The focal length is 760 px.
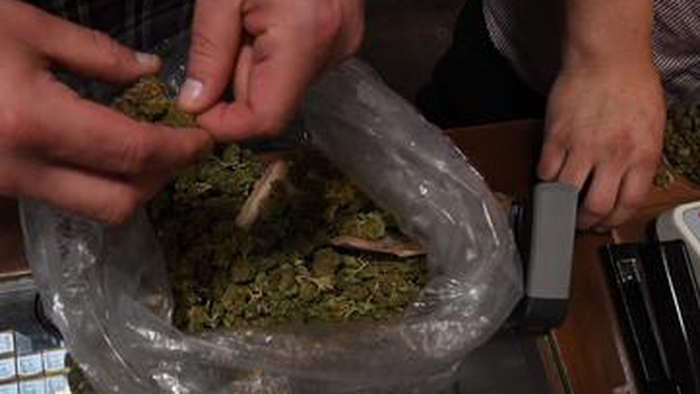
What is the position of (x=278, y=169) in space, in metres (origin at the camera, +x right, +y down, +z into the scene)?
(-0.07, -0.03, 0.72)

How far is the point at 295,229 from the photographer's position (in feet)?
2.32

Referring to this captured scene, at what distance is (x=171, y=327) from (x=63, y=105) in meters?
0.24

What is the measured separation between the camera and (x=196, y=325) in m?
0.66

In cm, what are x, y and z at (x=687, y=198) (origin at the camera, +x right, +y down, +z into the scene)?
(35, 0, 84)

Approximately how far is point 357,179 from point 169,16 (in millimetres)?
308

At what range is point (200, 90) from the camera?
1.74 feet

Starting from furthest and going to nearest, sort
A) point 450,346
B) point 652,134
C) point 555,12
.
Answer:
point 555,12 → point 652,134 → point 450,346

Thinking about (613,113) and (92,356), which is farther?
(613,113)

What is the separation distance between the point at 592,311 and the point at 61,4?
587 millimetres

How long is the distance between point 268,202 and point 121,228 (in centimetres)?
14

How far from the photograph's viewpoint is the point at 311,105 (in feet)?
2.34

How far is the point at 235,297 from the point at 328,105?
196mm

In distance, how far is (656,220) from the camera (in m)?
0.77

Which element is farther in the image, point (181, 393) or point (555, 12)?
point (555, 12)

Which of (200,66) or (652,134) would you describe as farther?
(652,134)

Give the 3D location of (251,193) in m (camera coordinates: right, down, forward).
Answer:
(-0.09, 0.00, 0.72)

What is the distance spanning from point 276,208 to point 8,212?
26 centimetres

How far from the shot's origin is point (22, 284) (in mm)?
702

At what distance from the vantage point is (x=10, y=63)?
16.5 inches

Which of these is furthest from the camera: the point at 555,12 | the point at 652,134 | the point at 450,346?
the point at 555,12

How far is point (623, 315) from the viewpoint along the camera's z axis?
732 millimetres

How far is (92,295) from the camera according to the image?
594mm
